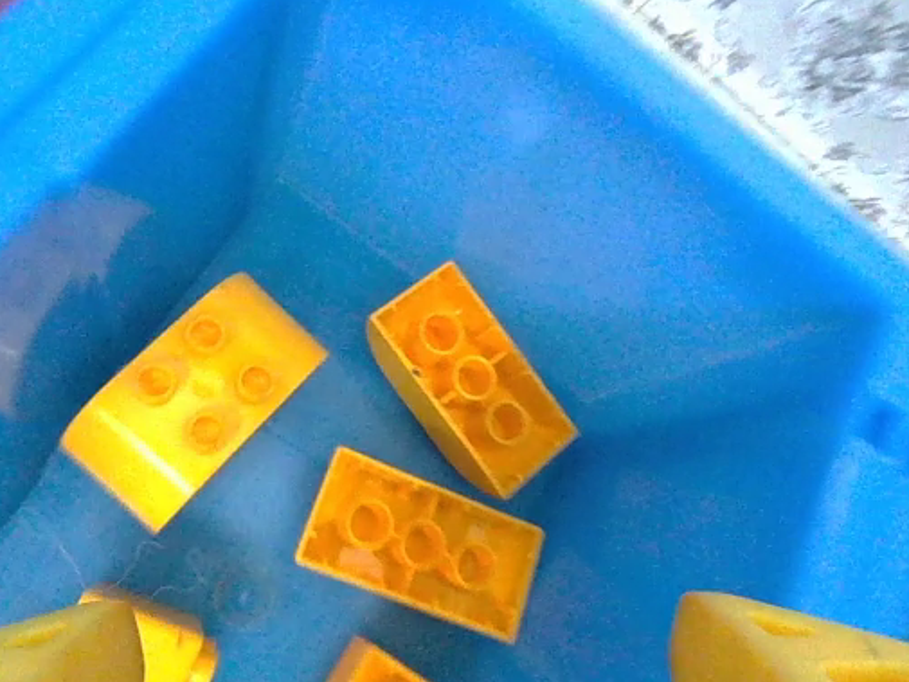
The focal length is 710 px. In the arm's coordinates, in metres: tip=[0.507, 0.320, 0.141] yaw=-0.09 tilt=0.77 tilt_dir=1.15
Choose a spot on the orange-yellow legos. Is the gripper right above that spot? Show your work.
Orange-yellow legos: pixel (420, 540)
Where the gripper would land: (284, 599)
Gap right in the picture ≈ 0.035 m
Gap up in the picture ≈ 0.015 m
Picture right, in the arm's axes = (cos(yaw), sin(yaw)) = (cos(-0.09), sin(-0.09)) = (0.996, -0.090)
Picture up, in the arm's axes = (-sin(yaw), cos(yaw)) = (0.090, 0.996)
Move = gap right · picture right + gap up · picture up = 0.035 · (0.996, -0.090) + 0.015 · (0.090, 0.996) = (0.036, 0.012) m
Target = tip + move = (0.507, 0.320) + (0.036, 0.012) = (0.543, 0.332) m
Length of the move = √(0.036² + 0.012²) = 0.038 m
Lined up (within 0.02 m)? 0.038 ≥ 0.02, so no
